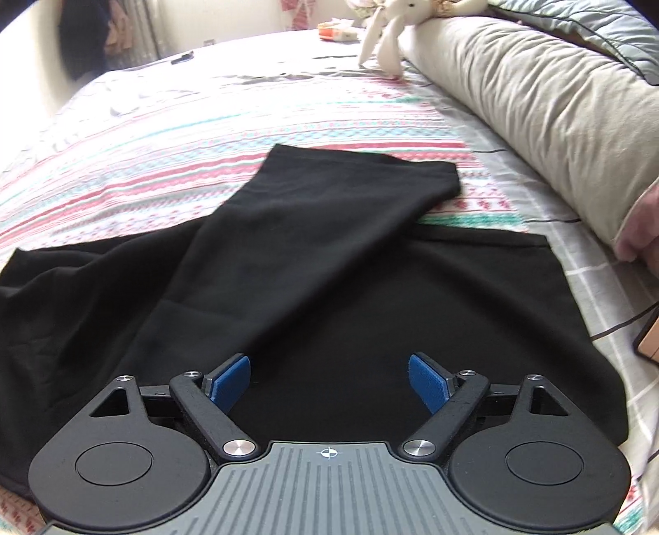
Checking: how far is the long pillow seen at (536, 107) from my camera right now? Reply in plain English.
=> Measured from the camera, the long pillow seen at (536, 107) is 23.9cm away.
So how far is the long pillow seen at (536, 107) from pixel (550, 158)? Reply in plain English.
=> Measured in 3D, the distance from the long pillow seen at (536, 107) to pixel (550, 158) is 6.0cm.
Depth reading at pixel (484, 77)? Reply in plain English.
=> Looking through the camera, pixel (484, 77) is about 30.8cm away.
distance pixel (104, 185) and pixel (510, 77)
Reply in plain English.
=> The segment joining pixel (104, 185) and pixel (510, 77) has a length of 57.1cm.
What distance separates pixel (375, 368) from the camera? Reply in plain English.
=> The depth of pixel (375, 368) is 18.4cm.
Which is closer: pixel (510, 77), pixel (367, 56)? Reply in plain English.
=> Of pixel (510, 77) and pixel (367, 56), the shallower in depth is pixel (510, 77).
What distance is pixel (550, 158) from the camera at? Reply in plain English.
=> Pixel (550, 158) lies at roughly 25.0cm from the camera.
